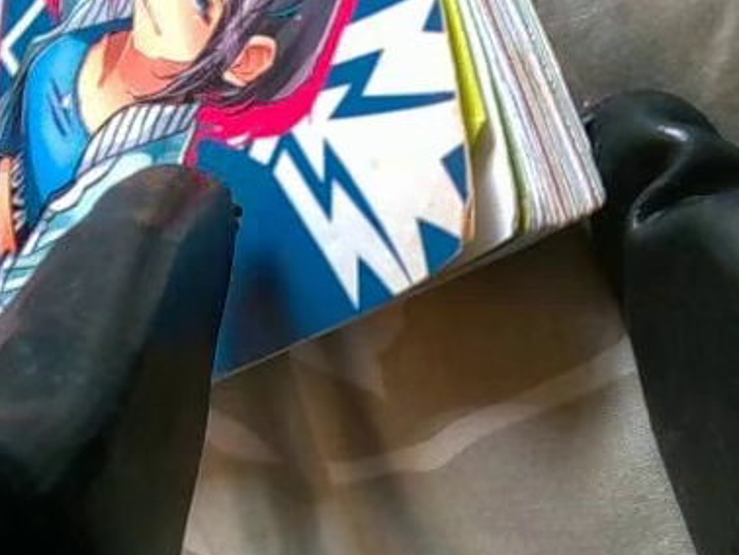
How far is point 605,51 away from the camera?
102mm

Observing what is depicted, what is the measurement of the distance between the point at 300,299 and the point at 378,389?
0.028m

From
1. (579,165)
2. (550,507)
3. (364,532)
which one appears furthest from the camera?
(364,532)

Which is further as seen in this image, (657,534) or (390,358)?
(390,358)

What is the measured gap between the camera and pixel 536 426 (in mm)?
107

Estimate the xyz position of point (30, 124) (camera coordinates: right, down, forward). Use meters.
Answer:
(-0.063, -0.029, 0.149)

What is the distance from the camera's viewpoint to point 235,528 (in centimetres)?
14.5

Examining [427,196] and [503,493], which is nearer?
[427,196]

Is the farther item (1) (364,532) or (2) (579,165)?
(1) (364,532)

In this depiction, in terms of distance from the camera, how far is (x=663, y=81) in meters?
0.097

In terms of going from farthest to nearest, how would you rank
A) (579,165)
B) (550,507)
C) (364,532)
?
(364,532) > (550,507) > (579,165)

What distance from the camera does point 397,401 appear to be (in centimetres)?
12.3

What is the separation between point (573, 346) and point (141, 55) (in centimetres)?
8.3

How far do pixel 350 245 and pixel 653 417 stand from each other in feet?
0.133

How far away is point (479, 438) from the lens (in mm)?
113

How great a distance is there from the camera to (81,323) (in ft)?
0.201

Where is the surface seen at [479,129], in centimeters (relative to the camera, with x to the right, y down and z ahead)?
(1.2, -1.6, 8.4)

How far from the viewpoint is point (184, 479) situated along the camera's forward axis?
0.077 meters

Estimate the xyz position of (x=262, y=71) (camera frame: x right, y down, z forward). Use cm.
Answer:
(-1.5, -2.8, 10.8)

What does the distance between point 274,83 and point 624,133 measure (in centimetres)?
4.8

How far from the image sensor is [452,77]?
8.6cm

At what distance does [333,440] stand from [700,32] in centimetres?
8.4

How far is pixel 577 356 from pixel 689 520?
3.0cm
